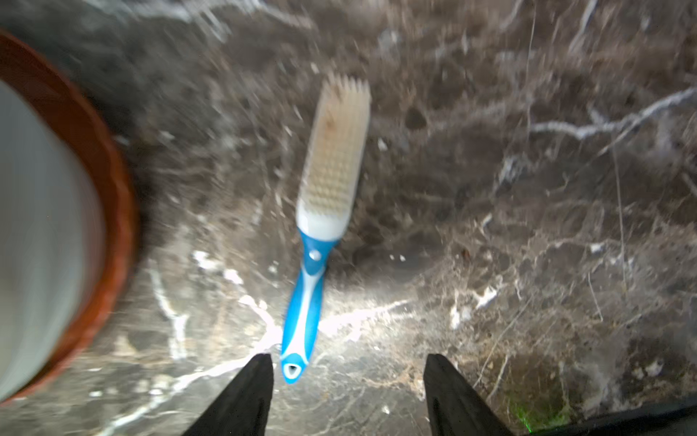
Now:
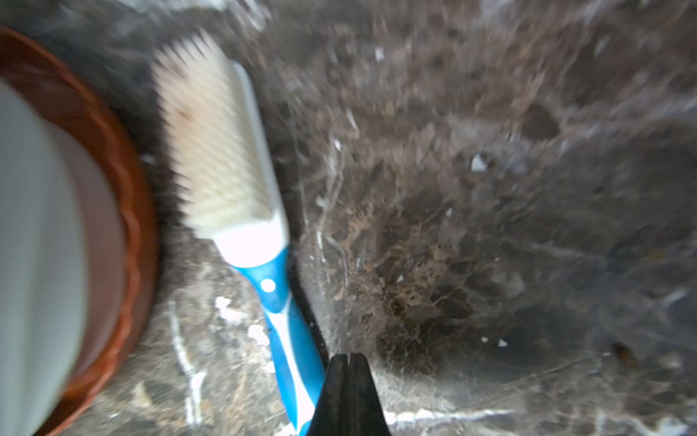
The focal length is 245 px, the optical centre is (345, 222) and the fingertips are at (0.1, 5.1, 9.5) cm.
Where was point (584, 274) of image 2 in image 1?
[443, 211]
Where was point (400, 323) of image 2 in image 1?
[339, 253]
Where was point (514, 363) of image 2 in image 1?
[409, 269]
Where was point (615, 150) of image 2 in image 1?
[454, 136]
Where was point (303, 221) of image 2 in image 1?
[265, 187]
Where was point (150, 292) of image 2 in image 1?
[131, 255]
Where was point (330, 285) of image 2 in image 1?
[288, 232]
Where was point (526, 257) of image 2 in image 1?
[412, 203]
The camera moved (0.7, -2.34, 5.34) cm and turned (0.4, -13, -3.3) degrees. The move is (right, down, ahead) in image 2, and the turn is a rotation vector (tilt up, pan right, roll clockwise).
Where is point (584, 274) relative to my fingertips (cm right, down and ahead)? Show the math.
Same point in image 1: (443, 211)
Lens distortion: small
Without the rotation = (443, 211) rotated by (-0.4, 13, 3.3) degrees = (516, 220)
Disparity in x = 516 − 584 = -68 px
Pixels from centre = 516 − 345 = 171 px
Depth = (focal length × move right − pixels from centre × move ahead) / disparity = (245 × 0.7 − 171 × 5.34) / (-68) = (171.5 − 913.14) / (-68) = -741.64 / (-68) = 10.9 cm
Right of the camera = (x − centre x) × depth / focal length = (584 − 345) × 10.9 / 245 = 10.6 cm
Down from the camera = (y − centre y) × depth / focal length = (274 − 222) × 10.9 / 245 = 2.3 cm
From the fingertips = (right, down, depth) − fingertips = (10.6, 2.3, 10.9) − (0.1, 5.1, 9.5) = (10.5, -2.8, 1.4) cm
Would the fingertips close on that exact spot? no
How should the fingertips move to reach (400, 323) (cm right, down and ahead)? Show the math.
Same point in image 1: (339, 253)
Lens distortion: small
Without the rotation = (339, 253) rotated by (-0.4, 13, 3.3) degrees = (393, 257)
Disparity in y = 257 − 323 = -66 px
Pixels from centre = 257 − 222 = 35 px
Depth = (focal length × move down − pixels from centre × move ahead) / disparity = (245 × (-2.34) − 35 × 5.34) / (-66) = (-573.3 − 186.9) / (-66) = -760.2 / (-66) = 11.5 cm
Right of the camera ≈ 2.6 cm
Down from the camera ≈ 4.4 cm
From the fingertips = (right, down, depth) − fingertips = (2.6, 4.4, 11.5) − (0.1, 5.1, 9.5) = (2.5, -0.7, 2.0) cm
Would the fingertips close on that exact spot? no
